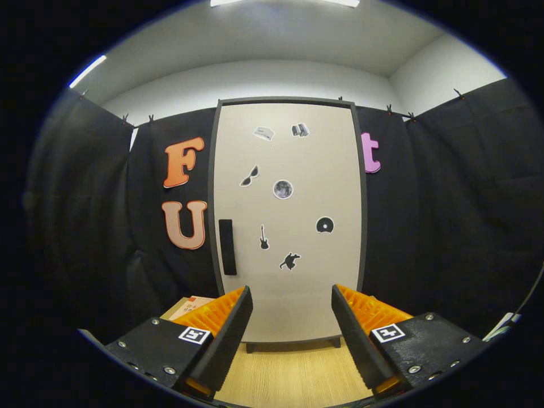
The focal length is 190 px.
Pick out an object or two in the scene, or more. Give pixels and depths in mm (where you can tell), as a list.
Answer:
- black vertical handle [227,246]
- shoe cabinet [288,226]: 400 mm
- cardboard box [188,307]
- thin cable [526,297]

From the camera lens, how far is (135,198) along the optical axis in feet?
3.105

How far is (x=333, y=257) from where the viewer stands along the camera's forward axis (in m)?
0.391

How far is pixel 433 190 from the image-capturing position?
73.2 centimetres

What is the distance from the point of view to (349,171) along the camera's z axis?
1.300 feet

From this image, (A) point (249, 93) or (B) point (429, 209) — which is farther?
(A) point (249, 93)

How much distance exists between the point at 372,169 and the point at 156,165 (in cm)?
134.6

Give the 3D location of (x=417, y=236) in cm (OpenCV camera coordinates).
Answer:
(85.4, 21.4, 83.3)

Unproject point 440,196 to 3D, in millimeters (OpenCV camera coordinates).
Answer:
(881, -57, 685)

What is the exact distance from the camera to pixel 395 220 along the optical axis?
0.989 metres

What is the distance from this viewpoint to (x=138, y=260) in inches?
35.69

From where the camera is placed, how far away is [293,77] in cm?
116.9

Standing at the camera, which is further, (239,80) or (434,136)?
(239,80)

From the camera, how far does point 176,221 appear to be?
38.98 inches

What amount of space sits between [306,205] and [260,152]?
0.171 m

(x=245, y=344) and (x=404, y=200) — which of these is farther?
(x=404, y=200)

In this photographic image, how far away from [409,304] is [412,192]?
2.694 feet

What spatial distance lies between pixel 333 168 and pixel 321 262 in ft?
0.814
